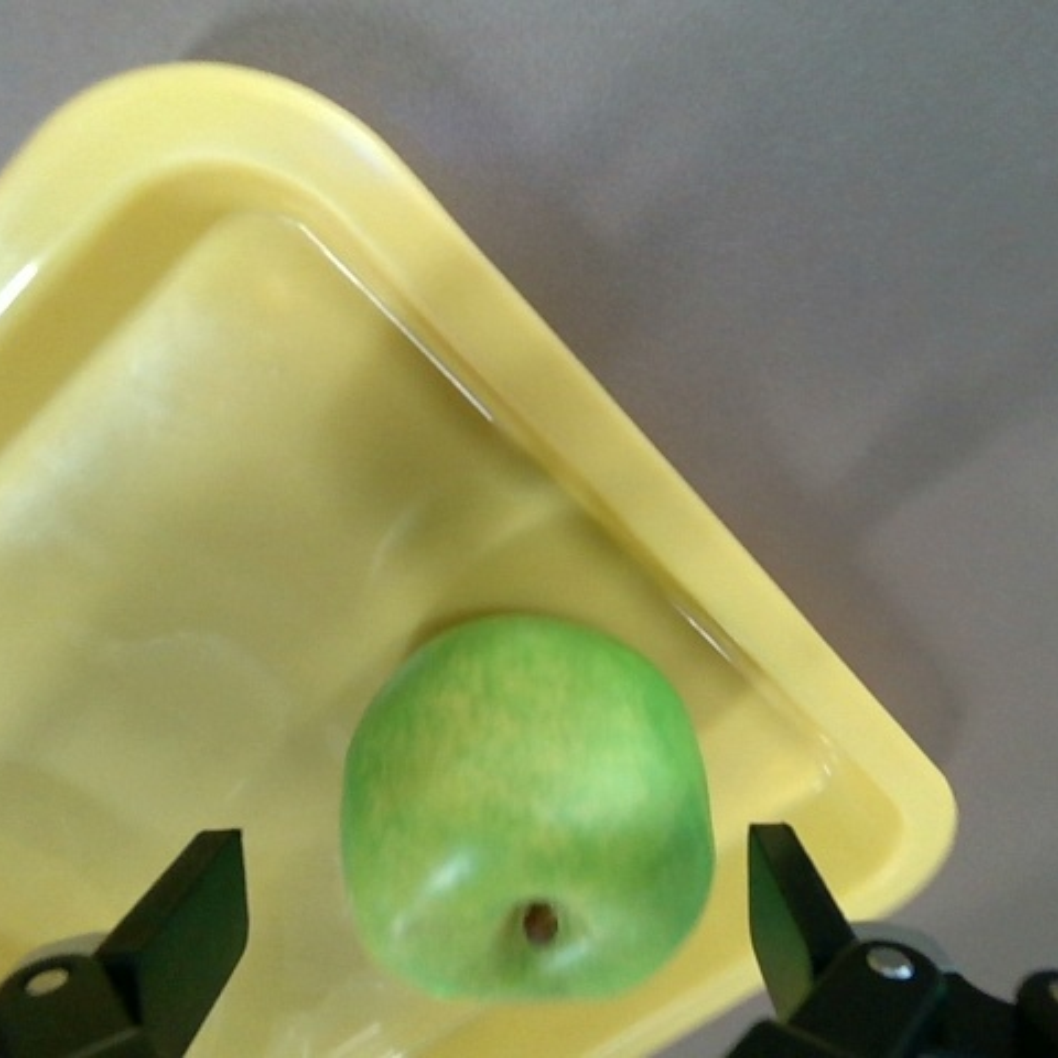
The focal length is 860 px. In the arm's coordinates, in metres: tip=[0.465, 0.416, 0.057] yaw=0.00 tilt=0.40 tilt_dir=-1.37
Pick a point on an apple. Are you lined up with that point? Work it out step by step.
Apple: pixel (532, 849)
Going straight down, the gripper lands at: (497, 842)
Error right in the image ≈ 0.006 m
Error up in the image ≈ 0.006 m
Image right, in the arm's axes = (cos(yaw), sin(yaw)) = (cos(0.00), sin(0.00)) = (1.000, 0.000)
Image up, in the arm's axes = (-sin(yaw), cos(yaw)) = (0.000, 1.000)
Move = error right × image right + error up × image up = 0.006 × (1.000, 0.000) + 0.006 × (0.000, 1.000) = (0.006, 0.006) m
New position = tip + move = (0.465, 0.416) + (0.006, 0.006) = (0.471, 0.422) m
Distance to move = √(0.006² + 0.006²) = 0.008 m
Lined up (within 0.02 m)? 0.008 < 0.02, so yes
